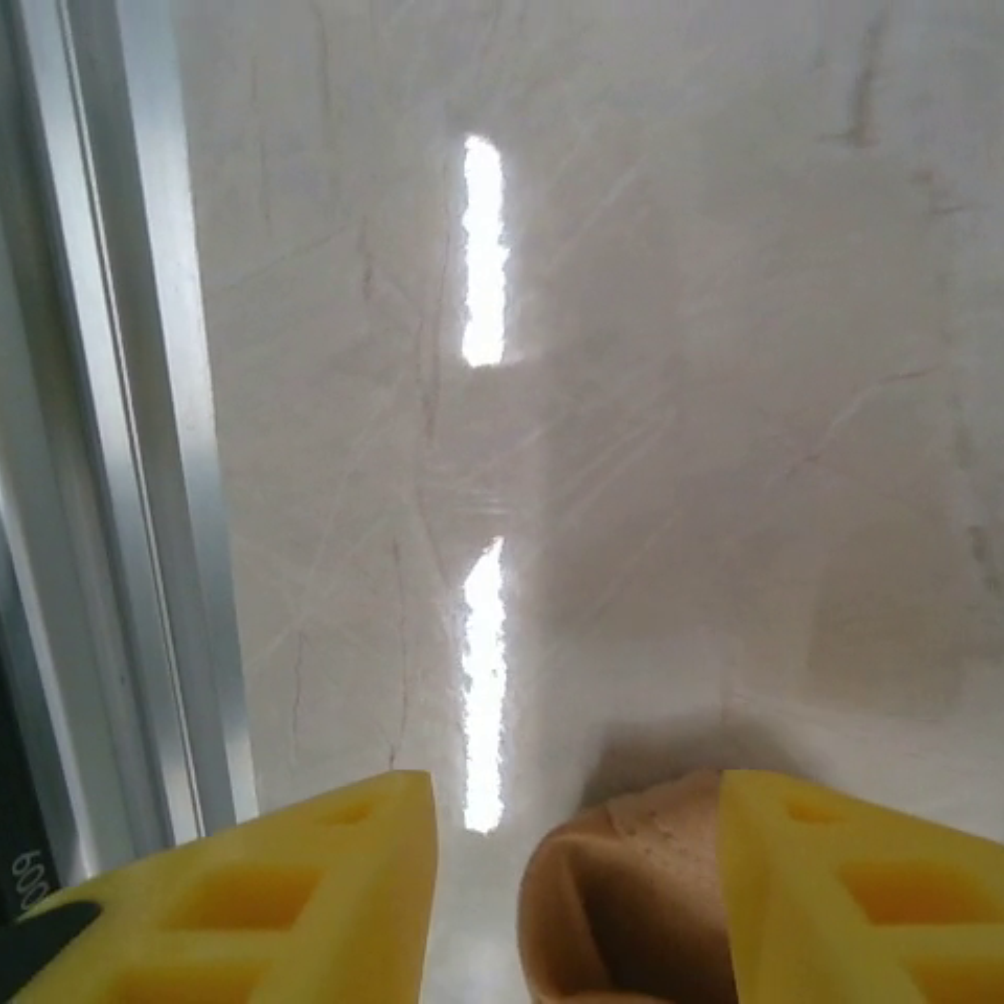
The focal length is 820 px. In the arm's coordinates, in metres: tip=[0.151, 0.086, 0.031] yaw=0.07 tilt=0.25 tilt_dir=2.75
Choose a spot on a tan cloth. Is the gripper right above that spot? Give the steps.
Tan cloth: pixel (620, 887)
Where the gripper would land: (609, 711)
Gap right in the image: about 0.004 m
Gap up in the image: about -0.021 m
Image right, in the arm's axes = (cos(yaw), sin(yaw)) = (cos(0.07), sin(0.07)) = (0.998, 0.070)
Image up, in the arm's axes = (-sin(yaw), cos(yaw)) = (-0.070, 0.998)
Move = gap right * image right + gap up * image up = 0.004 * (0.998, 0.070) + (-0.021) * (-0.070, 0.998) = (0.005, -0.021) m
Goal = tip + move = (0.151, 0.086) + (0.005, -0.021) = (0.156, 0.065) m
Length of the move = sqrt(0.005^2 + (-0.021)^2) = 0.022 m
Lined up (within 0.02 m)? 0.022 >= 0.02, so no
